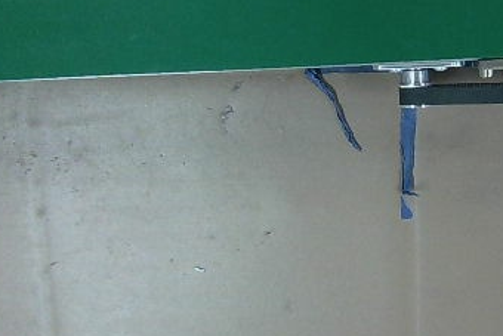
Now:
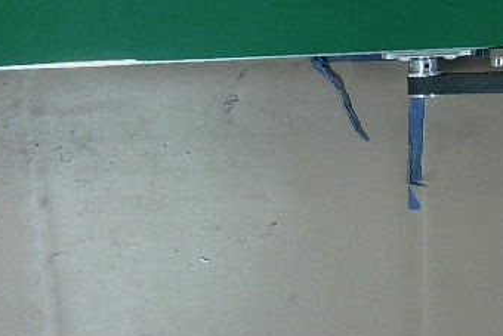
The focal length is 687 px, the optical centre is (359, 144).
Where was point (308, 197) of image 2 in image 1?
[302, 207]
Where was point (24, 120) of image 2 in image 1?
[21, 131]
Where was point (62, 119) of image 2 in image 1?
[60, 130]
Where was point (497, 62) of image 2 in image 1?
[486, 74]
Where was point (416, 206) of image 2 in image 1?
[408, 215]
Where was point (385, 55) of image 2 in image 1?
[376, 67]
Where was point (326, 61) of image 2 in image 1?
[319, 73]
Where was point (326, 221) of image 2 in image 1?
[320, 230]
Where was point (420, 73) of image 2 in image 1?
[412, 84]
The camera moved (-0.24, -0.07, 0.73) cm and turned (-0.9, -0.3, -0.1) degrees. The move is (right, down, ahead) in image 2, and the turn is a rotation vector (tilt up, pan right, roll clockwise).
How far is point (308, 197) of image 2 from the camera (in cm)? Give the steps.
Match in image 1: (302, 207)
Lens distortion: small
With the camera's turn undone = (302, 207) rotated by (0.9, 0.3, 0.1) degrees = (306, 196)
Parallax in x = 306 - 308 = -2 px, too small to triangulate
Depth by eye ≈ 44.6 cm
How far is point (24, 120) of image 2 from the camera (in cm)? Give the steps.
Match in image 1: (21, 131)
Lens distortion: small
With the camera's turn undone = (21, 131) rotated by (0.9, 0.3, 0.1) degrees = (25, 120)
Parallax in x = 25 - 24 = 1 px, too small to triangulate
Depth by eye ≈ 44.0 cm
